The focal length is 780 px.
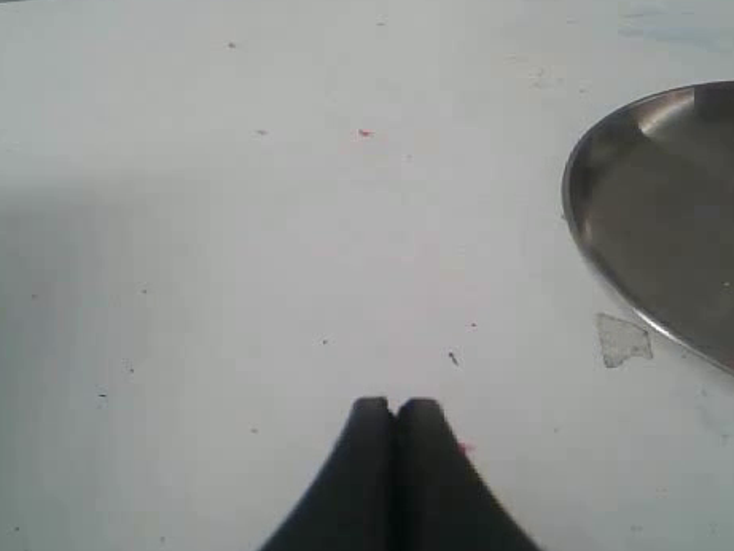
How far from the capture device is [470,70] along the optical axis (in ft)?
1.76

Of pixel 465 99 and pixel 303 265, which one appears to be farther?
pixel 465 99

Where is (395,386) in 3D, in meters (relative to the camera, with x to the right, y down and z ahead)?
(0.011, 0.043, 0.309)

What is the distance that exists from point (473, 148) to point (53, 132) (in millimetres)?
256

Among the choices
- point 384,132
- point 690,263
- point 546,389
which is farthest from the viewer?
point 384,132

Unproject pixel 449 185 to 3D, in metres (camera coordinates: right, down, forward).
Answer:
(0.045, -0.049, 0.421)

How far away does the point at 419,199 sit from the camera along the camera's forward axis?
1.348ft

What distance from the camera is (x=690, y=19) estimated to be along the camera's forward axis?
1.950 ft

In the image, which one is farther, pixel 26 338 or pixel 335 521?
pixel 26 338

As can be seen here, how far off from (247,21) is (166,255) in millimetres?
309

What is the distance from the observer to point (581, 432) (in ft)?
0.94

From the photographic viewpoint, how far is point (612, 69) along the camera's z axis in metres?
0.53

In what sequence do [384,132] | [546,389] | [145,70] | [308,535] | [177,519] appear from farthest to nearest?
[145,70] > [384,132] > [546,389] > [177,519] > [308,535]

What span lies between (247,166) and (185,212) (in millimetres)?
53

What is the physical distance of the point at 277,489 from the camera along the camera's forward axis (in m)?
0.27

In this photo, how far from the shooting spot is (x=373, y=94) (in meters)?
0.51

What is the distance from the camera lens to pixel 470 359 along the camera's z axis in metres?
0.32

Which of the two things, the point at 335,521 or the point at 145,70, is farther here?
the point at 145,70

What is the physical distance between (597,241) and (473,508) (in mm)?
303

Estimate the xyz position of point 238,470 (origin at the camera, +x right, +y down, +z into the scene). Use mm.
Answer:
(-45, 69, 281)

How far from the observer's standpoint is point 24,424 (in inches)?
11.91

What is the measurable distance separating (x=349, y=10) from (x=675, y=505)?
0.49m

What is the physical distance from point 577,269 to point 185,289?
0.18m
